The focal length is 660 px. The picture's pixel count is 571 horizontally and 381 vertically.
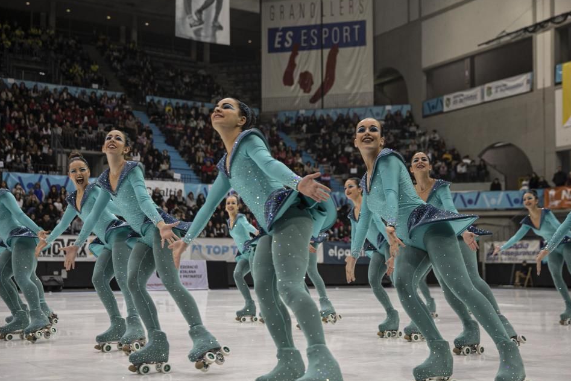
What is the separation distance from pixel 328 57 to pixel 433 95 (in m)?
5.90

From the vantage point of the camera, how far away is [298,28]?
34.9 m

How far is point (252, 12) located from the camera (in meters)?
35.5

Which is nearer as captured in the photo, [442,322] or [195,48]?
[442,322]

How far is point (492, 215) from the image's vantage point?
88.1ft

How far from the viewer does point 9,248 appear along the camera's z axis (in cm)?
757

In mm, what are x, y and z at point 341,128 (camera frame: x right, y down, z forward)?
(2745, -3025, 32459)

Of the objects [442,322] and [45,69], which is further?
[45,69]

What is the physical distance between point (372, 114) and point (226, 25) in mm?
12010

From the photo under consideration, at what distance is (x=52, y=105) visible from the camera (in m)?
25.5

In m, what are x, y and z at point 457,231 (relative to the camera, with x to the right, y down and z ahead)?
(1.21, 0.29, 4.65)

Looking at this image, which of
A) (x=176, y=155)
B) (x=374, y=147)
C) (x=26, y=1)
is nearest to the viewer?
(x=374, y=147)

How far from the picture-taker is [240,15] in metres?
36.0

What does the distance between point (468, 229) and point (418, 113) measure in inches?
1142

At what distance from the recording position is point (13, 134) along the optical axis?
74.0ft

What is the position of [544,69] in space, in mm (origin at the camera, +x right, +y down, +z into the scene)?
(10973, -5128, 28166)

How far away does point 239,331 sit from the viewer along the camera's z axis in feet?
27.6

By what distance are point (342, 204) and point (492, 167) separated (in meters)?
8.16

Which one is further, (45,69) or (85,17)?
(85,17)

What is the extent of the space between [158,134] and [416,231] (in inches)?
1001

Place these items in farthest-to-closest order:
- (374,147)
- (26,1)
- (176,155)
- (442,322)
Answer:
(26,1) → (176,155) → (442,322) → (374,147)

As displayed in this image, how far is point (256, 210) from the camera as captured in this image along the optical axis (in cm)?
405

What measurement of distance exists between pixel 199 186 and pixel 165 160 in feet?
8.11
